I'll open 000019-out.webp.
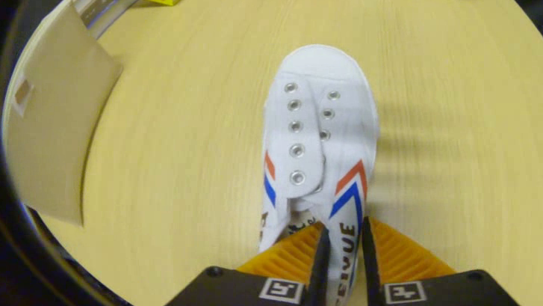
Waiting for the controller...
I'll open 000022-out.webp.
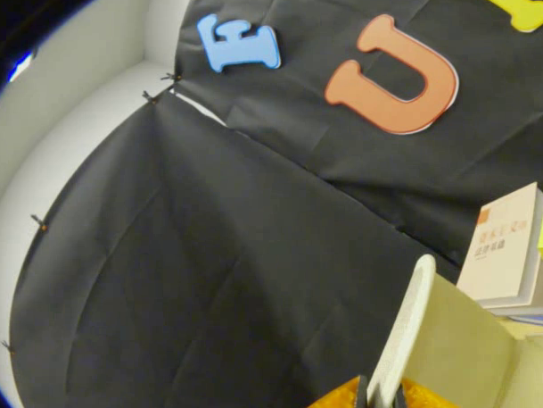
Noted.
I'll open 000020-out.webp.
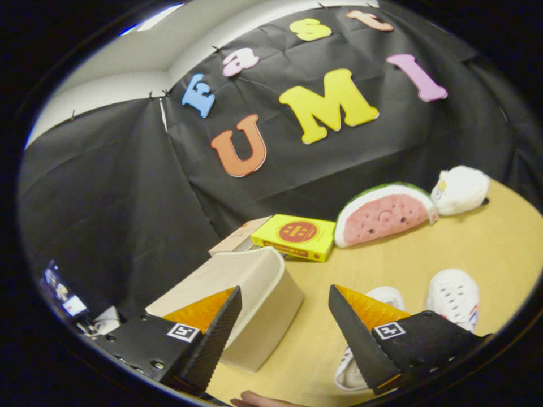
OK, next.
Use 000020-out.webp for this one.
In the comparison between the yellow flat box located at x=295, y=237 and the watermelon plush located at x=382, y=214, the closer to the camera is the watermelon plush.
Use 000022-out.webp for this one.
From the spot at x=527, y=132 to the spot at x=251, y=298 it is 36.1 inches.
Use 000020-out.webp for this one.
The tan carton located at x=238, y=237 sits 26.2 inches from the camera.
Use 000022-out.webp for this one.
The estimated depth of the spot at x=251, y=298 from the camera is 33.3 inches.
